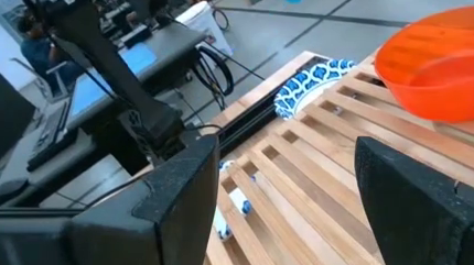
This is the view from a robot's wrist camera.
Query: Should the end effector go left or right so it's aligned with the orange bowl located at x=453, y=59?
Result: right
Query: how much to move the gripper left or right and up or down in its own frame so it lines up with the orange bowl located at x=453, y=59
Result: right: 0.184 m, down: 0.040 m
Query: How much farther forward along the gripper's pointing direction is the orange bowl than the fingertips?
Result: 0.247 m
